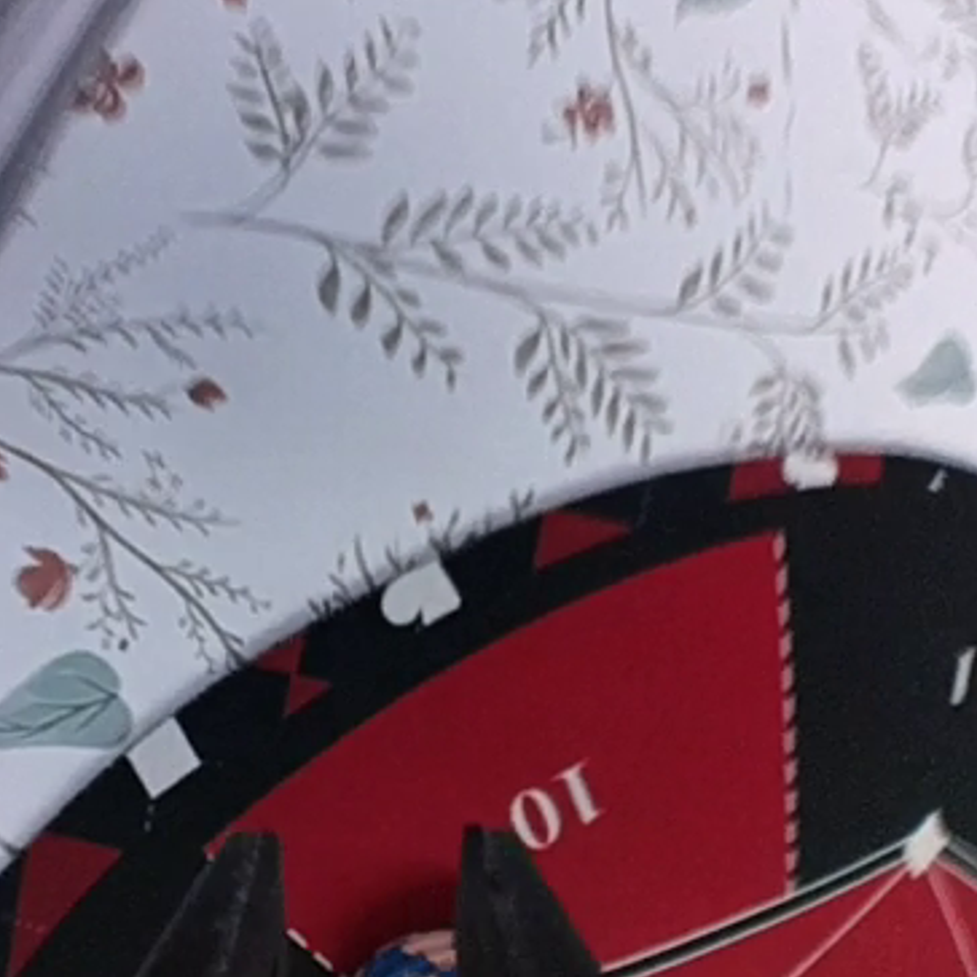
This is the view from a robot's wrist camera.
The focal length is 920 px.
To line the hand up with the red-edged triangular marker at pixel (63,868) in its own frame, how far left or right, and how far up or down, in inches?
2.3 in to the left, 2.3 in down
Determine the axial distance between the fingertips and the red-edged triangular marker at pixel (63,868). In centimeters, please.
3.7 cm
